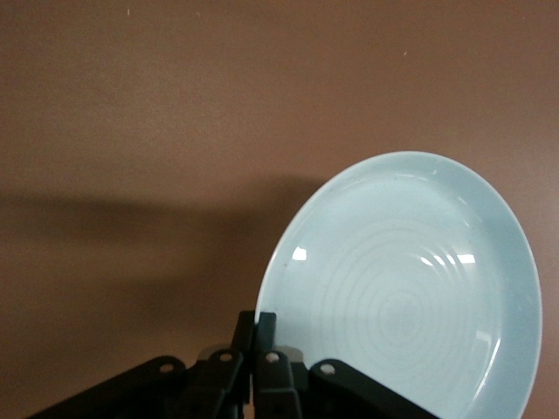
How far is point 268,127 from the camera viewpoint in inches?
11.20

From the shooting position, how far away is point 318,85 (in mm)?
295

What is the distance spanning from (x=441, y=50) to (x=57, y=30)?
33.3 cm

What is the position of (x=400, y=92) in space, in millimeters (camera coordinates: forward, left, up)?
(327, -115, 115)

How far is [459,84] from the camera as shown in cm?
35.2

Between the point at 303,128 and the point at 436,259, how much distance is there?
0.160 meters

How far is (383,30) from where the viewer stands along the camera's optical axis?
0.310 meters

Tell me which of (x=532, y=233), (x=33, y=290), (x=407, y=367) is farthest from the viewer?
(x=532, y=233)

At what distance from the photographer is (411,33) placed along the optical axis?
32.2 cm

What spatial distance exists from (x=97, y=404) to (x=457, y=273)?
0.608 feet

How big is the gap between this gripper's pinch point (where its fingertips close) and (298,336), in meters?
0.020

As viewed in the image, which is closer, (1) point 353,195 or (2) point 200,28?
(1) point 353,195

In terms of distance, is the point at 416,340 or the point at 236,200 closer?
the point at 416,340

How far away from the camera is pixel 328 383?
103mm

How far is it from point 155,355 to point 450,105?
37.1 centimetres

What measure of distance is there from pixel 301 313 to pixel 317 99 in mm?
197

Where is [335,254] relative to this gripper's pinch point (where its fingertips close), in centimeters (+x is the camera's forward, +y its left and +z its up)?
(1.2, -3.9, 3.7)

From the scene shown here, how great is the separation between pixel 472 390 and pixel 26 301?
0.990 ft

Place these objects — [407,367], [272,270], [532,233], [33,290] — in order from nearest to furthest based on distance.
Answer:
1. [272,270]
2. [407,367]
3. [33,290]
4. [532,233]

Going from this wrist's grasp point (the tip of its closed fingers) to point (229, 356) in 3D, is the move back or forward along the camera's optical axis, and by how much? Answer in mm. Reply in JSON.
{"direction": "back", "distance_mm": 46}

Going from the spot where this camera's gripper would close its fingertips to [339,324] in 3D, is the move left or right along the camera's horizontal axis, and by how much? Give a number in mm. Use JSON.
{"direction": "right", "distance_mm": 41}

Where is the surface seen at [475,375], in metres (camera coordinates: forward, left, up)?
(0.201, -0.116, -0.099)

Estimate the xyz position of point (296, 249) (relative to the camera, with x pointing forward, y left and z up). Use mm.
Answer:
(170, -7, -19)

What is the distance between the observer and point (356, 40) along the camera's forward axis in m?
0.302

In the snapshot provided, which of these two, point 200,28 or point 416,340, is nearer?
point 416,340

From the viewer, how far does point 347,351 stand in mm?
178

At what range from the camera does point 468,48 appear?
0.350 meters
